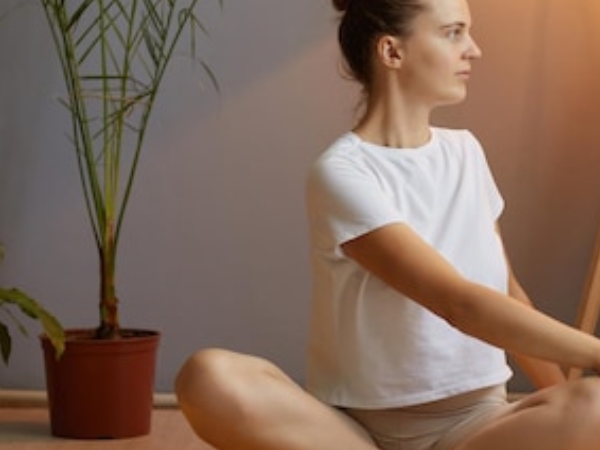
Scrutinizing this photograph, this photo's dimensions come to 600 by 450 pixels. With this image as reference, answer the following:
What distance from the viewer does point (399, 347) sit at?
2906 millimetres

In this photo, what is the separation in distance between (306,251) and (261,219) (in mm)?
124

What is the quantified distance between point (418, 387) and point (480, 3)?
1505 millimetres

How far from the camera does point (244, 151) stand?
4242mm

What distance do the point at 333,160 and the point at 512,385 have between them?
1474mm

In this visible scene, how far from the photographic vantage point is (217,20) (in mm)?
4231

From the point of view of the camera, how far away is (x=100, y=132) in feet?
13.3

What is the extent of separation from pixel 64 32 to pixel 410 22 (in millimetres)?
1078

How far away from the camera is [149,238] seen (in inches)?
168

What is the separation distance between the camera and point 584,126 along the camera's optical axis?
166 inches

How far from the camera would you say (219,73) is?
423 cm

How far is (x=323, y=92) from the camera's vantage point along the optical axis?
13.9 feet

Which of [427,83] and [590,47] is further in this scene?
[590,47]

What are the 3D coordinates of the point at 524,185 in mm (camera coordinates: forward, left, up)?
(4224, -507, 88)

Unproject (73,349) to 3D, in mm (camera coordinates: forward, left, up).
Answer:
(3855, 465, -254)

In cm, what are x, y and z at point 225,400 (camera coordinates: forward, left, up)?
(286, 11, -27)

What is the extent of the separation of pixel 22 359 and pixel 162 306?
1.13 ft

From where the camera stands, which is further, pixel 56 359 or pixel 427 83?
pixel 56 359

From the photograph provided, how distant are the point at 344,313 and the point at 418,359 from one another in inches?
5.6

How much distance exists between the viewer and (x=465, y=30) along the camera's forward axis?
9.94ft

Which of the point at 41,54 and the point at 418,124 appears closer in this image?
the point at 418,124
